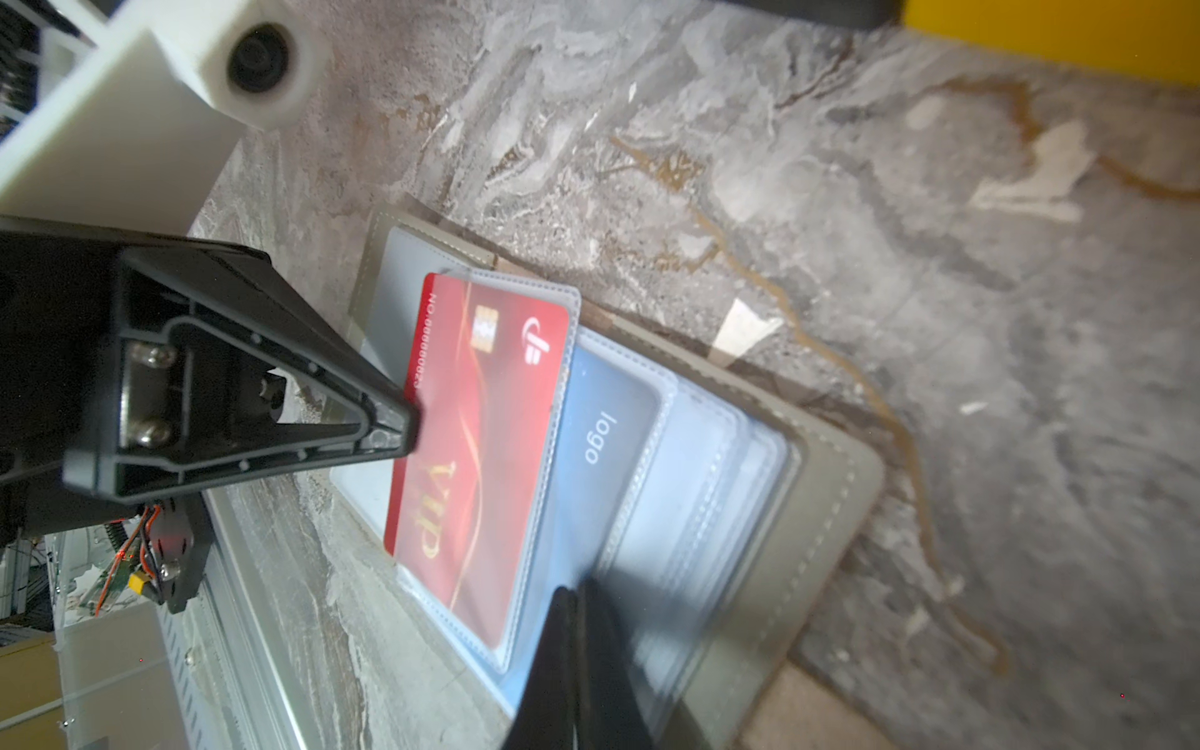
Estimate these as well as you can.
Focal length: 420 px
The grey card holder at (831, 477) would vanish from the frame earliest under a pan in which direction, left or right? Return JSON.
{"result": "left"}
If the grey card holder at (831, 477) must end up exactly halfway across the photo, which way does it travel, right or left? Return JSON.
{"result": "left"}
